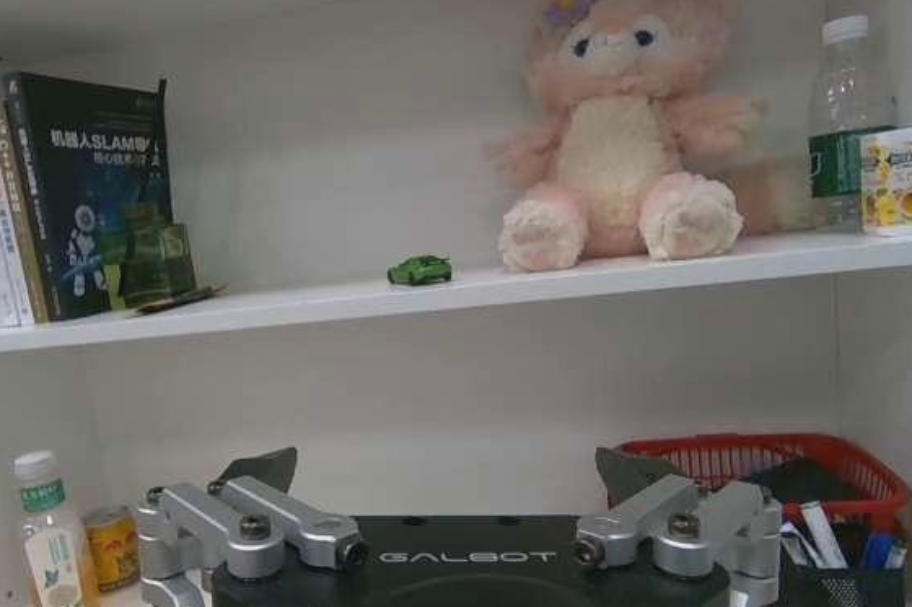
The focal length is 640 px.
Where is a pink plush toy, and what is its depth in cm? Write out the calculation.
Position in the image: (619, 64)
Edge pixels: (544, 126), (759, 111)
Span in the image = √((759 − 544)² + (126 − 111)²) = 216 px
Physical span ≈ 19.0 cm
Distance = focal length × physical span ÷ span in the image = 640 × 19.0 ÷ 216 = 56.3 cm
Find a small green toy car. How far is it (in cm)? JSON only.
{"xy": [420, 270], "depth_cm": 57.0}
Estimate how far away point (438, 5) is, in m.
0.723
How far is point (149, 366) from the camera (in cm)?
89.1
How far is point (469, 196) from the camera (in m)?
0.753
